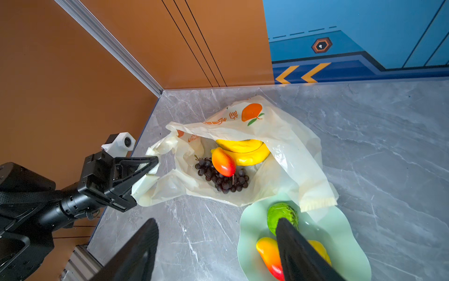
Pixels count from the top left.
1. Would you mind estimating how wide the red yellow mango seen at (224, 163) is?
5.0 cm
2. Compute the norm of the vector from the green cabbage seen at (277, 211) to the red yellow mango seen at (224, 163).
16.1 cm
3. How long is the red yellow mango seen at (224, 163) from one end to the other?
7.8 cm
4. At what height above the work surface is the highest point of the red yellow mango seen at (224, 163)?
9.3 cm
